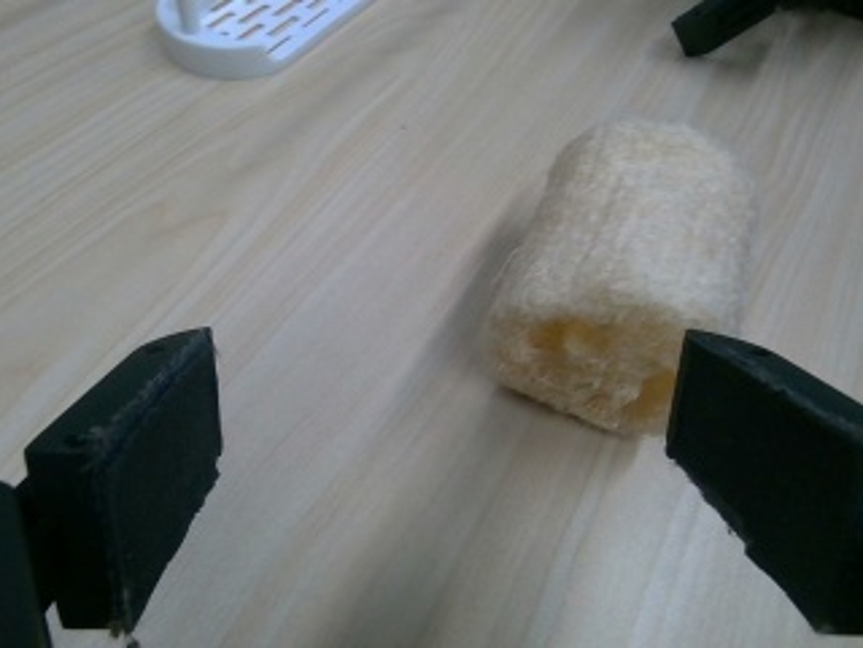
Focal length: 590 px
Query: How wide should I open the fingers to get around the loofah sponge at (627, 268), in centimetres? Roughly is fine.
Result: About 5 cm.
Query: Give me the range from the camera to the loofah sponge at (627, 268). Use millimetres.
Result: About 136 mm from the camera.
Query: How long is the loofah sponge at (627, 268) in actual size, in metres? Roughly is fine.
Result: It comes to about 0.09 m.
